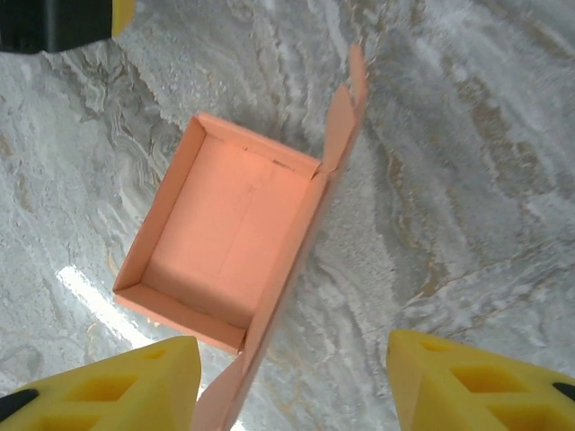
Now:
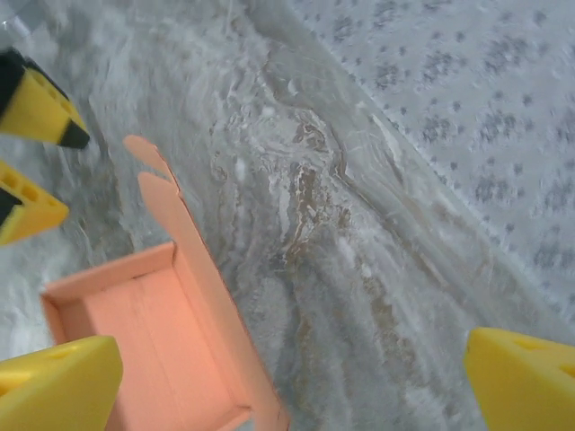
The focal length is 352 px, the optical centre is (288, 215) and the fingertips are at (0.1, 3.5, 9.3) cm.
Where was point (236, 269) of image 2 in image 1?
[302, 124]
